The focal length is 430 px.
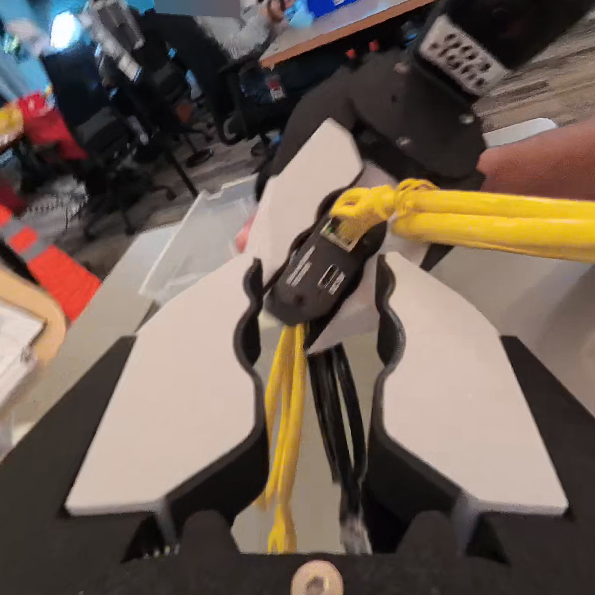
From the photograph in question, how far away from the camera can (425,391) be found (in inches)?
3.08

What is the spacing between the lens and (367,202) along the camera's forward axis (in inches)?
5.38

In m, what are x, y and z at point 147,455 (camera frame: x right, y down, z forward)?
(-0.023, 0.025, 0.070)

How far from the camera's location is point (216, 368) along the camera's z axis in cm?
8.6

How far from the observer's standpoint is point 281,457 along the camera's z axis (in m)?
0.19

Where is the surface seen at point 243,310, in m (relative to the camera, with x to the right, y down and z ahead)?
(-0.012, 0.003, 0.102)

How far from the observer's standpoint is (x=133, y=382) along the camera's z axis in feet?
0.27

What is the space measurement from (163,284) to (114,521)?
0.47 m

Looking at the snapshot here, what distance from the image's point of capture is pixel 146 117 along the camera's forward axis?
10.589 ft

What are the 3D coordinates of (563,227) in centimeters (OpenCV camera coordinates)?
(5.7, -1.5, 8.8)

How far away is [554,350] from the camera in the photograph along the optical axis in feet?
1.11

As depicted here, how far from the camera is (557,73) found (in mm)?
2161

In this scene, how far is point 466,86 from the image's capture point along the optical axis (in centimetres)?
20.3
